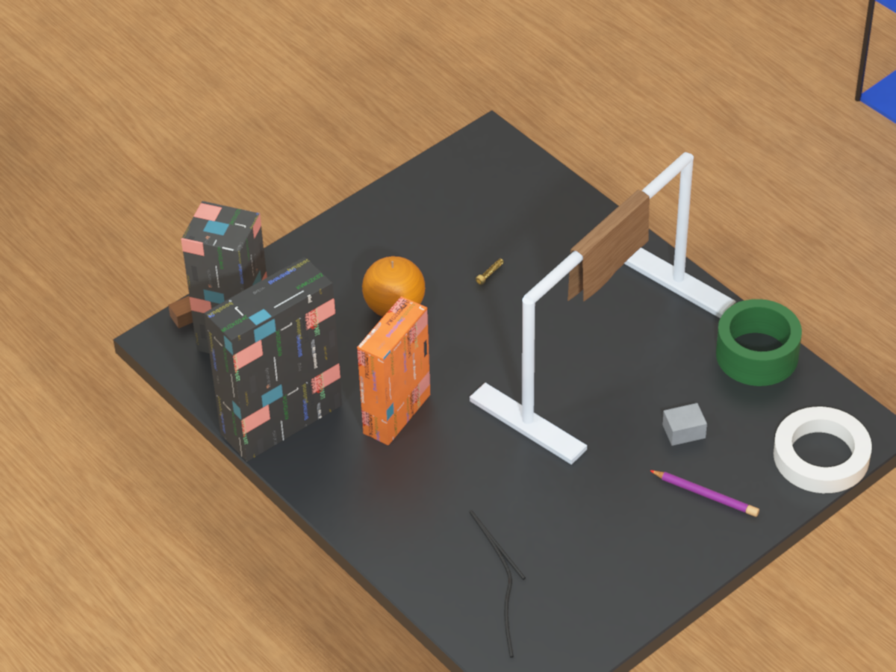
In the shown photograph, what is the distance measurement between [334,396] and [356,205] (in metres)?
0.360

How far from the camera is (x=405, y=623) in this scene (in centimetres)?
277.0

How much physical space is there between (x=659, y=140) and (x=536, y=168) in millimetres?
1010

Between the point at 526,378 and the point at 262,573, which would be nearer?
the point at 526,378

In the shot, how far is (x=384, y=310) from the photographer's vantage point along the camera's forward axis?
3035mm

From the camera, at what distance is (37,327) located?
395.2 cm

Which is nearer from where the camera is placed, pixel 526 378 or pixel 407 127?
pixel 526 378

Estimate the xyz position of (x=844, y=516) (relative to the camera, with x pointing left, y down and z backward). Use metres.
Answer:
(-0.605, 0.275, -3.655)

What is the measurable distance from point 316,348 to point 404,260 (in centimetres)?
23.1

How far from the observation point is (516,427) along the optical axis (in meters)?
2.937

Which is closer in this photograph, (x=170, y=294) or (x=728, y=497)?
(x=728, y=497)

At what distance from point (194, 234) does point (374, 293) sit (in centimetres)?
26.0

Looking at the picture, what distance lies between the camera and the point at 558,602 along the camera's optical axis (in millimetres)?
2767

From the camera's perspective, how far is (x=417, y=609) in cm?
276.4

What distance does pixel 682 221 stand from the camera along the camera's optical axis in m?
3.008

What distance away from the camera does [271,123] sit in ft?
14.026

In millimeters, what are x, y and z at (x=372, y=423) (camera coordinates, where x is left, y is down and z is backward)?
(91, 107, -2916)
